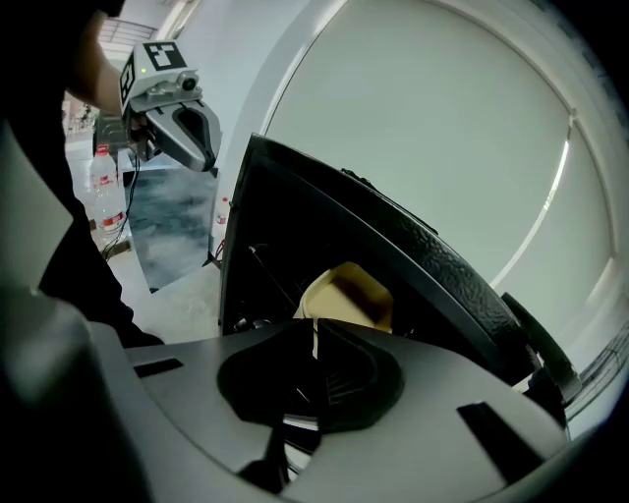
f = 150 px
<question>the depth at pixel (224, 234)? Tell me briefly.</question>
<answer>Pixel (224, 234) is at a depth of 0.951 meters.</answer>
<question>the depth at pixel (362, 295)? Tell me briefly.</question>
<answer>Pixel (362, 295) is at a depth of 0.255 meters.</answer>
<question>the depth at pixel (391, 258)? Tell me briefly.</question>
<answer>Pixel (391, 258) is at a depth of 0.088 meters.</answer>
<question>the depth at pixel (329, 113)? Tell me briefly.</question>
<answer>Pixel (329, 113) is at a depth of 0.666 meters.</answer>
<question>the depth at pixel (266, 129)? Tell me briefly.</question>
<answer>Pixel (266, 129) is at a depth of 0.799 meters.</answer>
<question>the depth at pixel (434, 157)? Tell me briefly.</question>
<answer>Pixel (434, 157) is at a depth of 0.568 meters.</answer>
